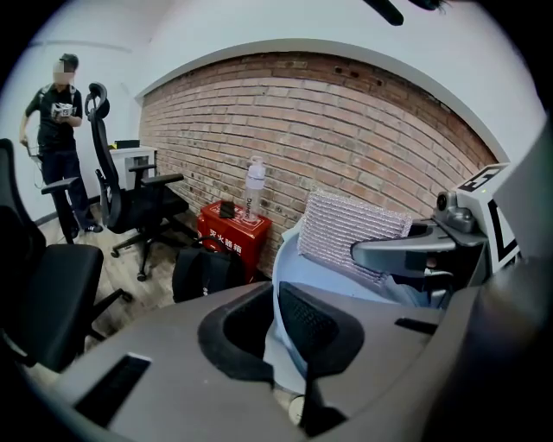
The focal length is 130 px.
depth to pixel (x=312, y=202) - 15.3 cm
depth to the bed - No bed in this image
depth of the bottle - 56.8 cm
